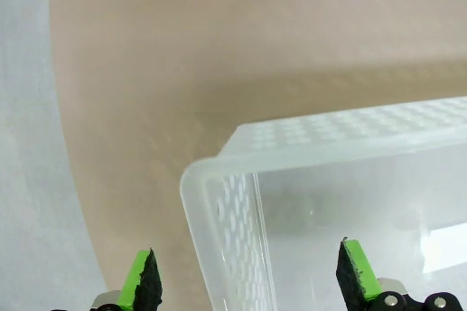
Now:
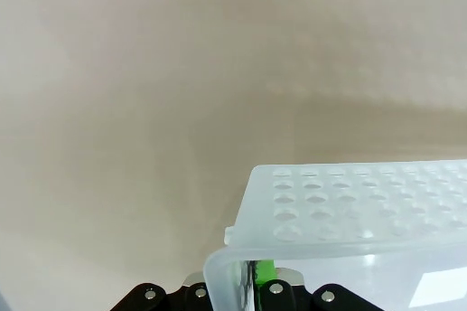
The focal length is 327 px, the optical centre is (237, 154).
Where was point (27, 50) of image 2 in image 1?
[410, 20]
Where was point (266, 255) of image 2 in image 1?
moved
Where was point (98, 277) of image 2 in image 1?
hidden
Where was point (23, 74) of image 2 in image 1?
[397, 51]
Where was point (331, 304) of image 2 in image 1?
on the gripper
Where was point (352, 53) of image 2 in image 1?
out of view
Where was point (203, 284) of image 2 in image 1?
on the gripper
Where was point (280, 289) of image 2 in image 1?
on the gripper
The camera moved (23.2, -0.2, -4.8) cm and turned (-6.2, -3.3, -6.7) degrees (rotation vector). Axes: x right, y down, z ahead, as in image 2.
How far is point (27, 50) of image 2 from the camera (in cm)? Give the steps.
Same point in image 1: (410, 20)
Lens distortion: too large to triangulate
Depth by eye ≈ 17.0 cm
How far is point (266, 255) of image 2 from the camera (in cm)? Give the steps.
Same point in image 1: it moved, so can't triangulate
Depth by eye ≈ 9.4 cm
